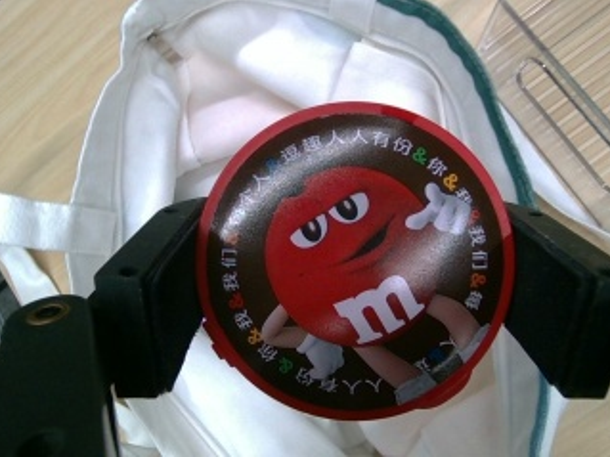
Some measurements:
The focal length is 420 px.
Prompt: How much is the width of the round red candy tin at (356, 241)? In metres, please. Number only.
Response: 0.057

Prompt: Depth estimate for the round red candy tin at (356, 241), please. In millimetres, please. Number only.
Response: 72

